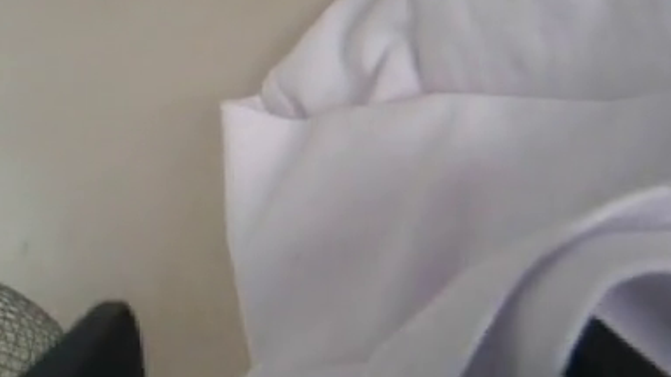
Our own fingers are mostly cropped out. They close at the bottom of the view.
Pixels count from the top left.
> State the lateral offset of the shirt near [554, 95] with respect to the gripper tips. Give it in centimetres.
5.1 centimetres to the right
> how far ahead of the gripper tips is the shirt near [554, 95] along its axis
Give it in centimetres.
about 7.3 centimetres
